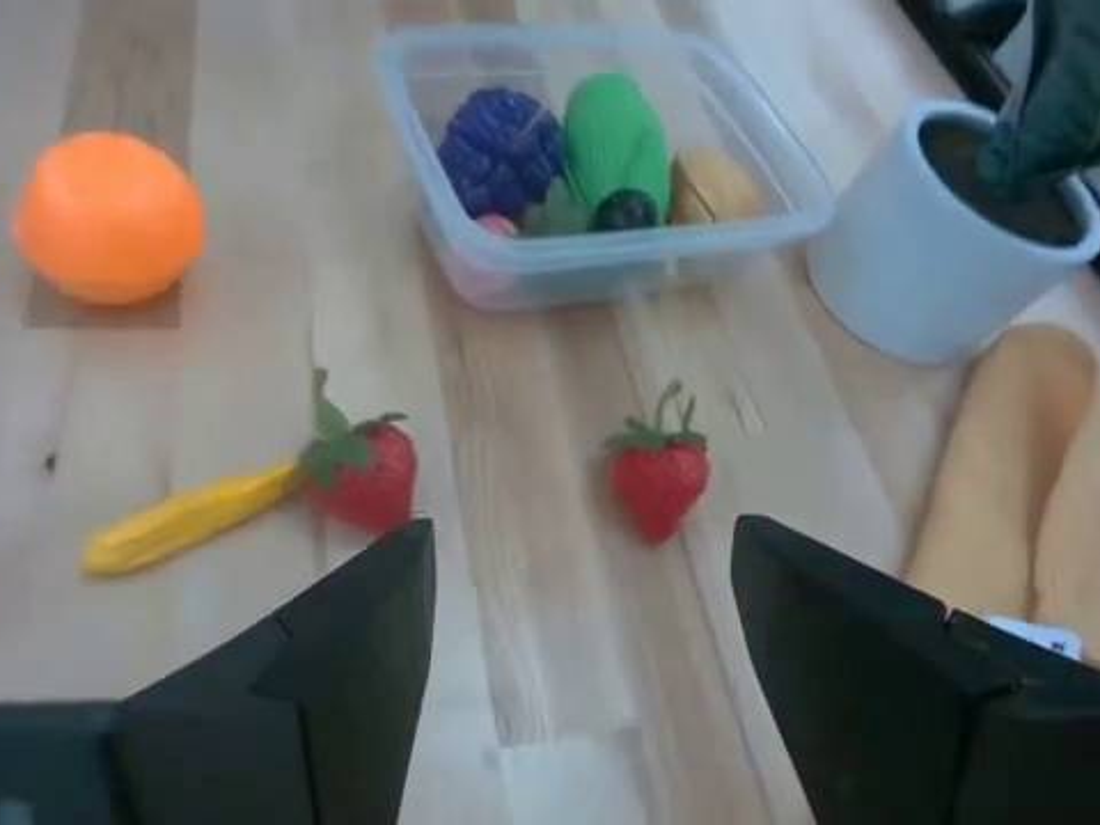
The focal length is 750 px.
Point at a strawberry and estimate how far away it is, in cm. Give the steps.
Location: (358, 461)
Edge pixels: (309, 445), (416, 463)
Apparent span = √((416 - 309)² + (463 - 445)²) = 109 px
Physical span ≈ 3.2 cm
Depth = focal length · physical span / apparent span = 750 · 3.2 / 109 = 22.0 cm
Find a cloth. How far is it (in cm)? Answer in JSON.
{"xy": [1087, 519], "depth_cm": 29.6}
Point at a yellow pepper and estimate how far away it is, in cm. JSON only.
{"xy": [209, 507], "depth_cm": 21.4}
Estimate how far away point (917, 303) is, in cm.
32.0
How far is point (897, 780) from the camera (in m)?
0.07
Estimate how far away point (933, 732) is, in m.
0.06
